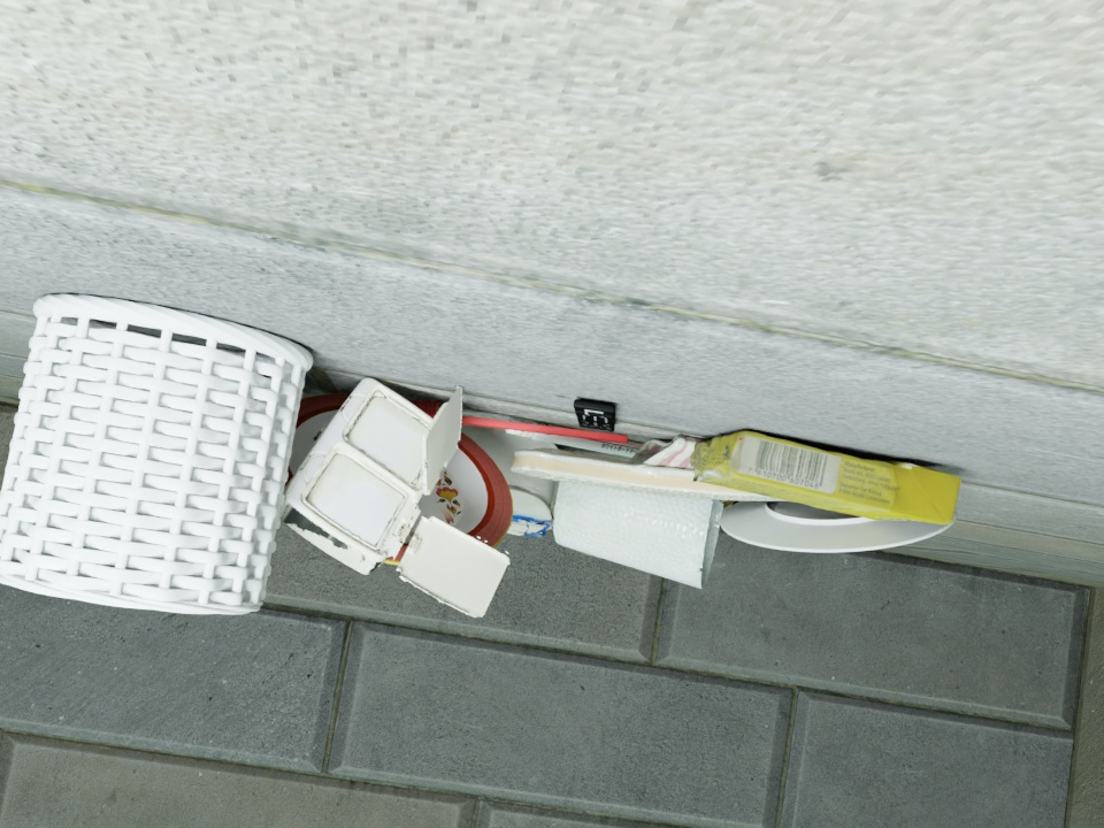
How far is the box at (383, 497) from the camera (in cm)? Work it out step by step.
Endpoints: (459, 388), (461, 613)
Actual span ~ 17.4 cm
Apparent span = sqrt((461 - 459)**2 + (613 - 388)**2) = 225 px
Focal length ~ 1060 px
Depth = focal length * actual span / apparent span = 1060 * 17.4 / 225 = 82.0 cm
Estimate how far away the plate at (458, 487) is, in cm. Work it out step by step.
Endpoints: (297, 423), (510, 495)
Actual span ~ 19.7 cm
Apparent span = sqrt((510 - 297)**2 + (495 - 423)**2) = 225 px
Depth = focal length * actual span / apparent span = 1060 * 19.7 / 225 = 92.8 cm
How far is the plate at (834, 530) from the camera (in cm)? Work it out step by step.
Endpoints: (722, 512), (932, 537)
Actual span ~ 19.5 cm
Apparent span = sqrt((932 - 722)**2 + (537 - 512)**2) = 211 px
Depth = focal length * actual span / apparent span = 1060 * 19.5 / 211 = 98.0 cm
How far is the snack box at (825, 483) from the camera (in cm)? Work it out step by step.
Endpoints: (695, 450), (956, 505)
Actual span ~ 21.2 cm
Apparent span = sqrt((956 - 695)**2 + (505 - 450)**2) = 267 px
Depth = focal length * actual span / apparent span = 1060 * 21.2 / 267 = 84.2 cm
